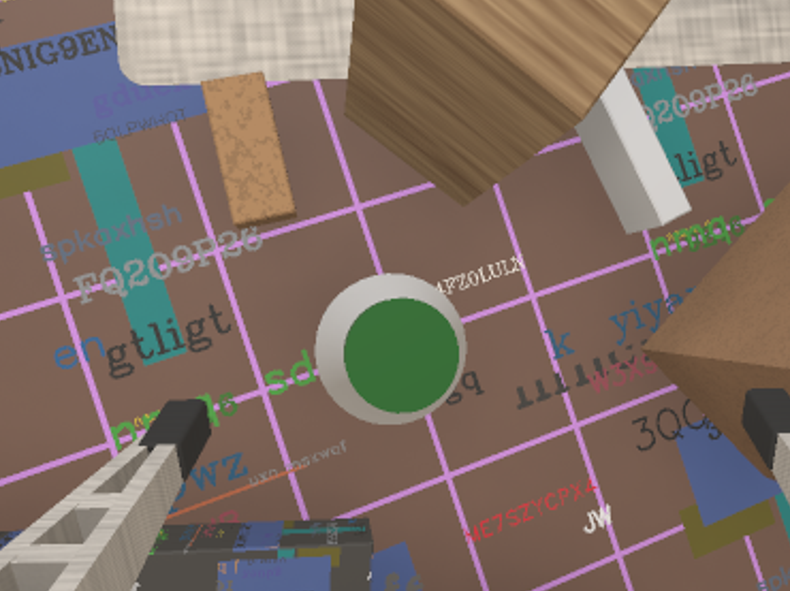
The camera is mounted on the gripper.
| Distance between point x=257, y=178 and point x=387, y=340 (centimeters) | 10.8 |
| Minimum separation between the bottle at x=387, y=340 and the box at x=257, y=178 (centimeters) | 3.4 |
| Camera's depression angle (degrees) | 85 |
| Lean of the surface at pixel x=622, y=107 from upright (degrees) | 89 |
